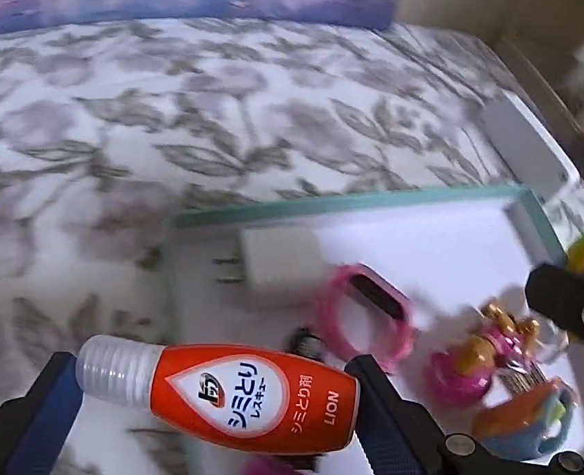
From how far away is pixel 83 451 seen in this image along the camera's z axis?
0.171 metres

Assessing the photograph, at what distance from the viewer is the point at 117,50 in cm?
33.4

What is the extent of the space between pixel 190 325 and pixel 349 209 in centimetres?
12.0

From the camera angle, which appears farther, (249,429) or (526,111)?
(526,111)

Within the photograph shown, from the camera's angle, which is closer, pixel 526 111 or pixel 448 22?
pixel 526 111

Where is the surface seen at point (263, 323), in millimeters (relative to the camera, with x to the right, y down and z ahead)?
(-15, 47, 230)

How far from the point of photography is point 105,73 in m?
0.313

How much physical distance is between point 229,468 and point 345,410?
118mm

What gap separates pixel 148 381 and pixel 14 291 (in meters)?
0.163

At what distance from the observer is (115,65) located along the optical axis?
0.320 m

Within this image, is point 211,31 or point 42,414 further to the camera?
point 211,31

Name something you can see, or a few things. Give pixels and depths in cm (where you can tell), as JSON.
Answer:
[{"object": "pink watch band", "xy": [366, 317]}, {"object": "white charger", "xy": [280, 265], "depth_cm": 22.2}, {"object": "tray", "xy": [453, 252], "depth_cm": 29.1}, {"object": "orange bottle", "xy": [236, 396], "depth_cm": 9.7}]

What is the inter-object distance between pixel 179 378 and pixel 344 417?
0.140ft

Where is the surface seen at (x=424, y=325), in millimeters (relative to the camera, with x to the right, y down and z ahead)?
(85, 54, 254)

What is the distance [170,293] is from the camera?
0.747 ft

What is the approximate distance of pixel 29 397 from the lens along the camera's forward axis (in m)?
0.079

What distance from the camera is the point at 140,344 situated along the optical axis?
105mm

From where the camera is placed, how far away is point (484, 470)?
0.230 feet
